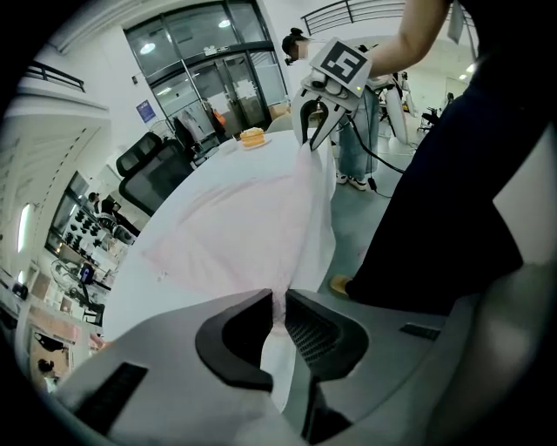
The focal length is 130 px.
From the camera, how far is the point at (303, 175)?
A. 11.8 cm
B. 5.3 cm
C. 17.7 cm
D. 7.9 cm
C
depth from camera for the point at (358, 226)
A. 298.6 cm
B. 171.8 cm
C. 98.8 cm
C
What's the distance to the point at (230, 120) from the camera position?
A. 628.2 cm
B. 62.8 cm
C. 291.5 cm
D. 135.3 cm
C
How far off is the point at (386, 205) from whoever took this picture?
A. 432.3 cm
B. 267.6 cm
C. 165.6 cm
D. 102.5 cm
D
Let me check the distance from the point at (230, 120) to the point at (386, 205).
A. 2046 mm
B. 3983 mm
B
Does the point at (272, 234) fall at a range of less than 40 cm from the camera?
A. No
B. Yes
B
